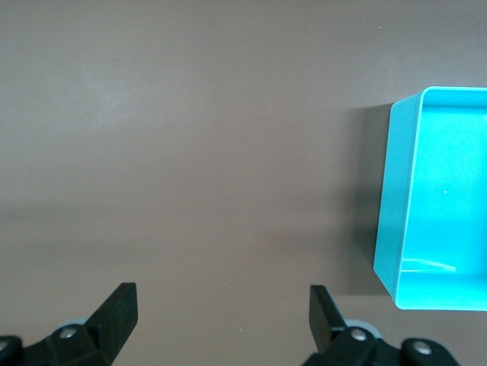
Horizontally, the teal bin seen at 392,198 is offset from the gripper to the right.
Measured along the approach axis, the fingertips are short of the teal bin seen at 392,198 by 12 inches.
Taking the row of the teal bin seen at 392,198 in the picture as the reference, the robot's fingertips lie below it.
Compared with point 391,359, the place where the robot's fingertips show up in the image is higher.
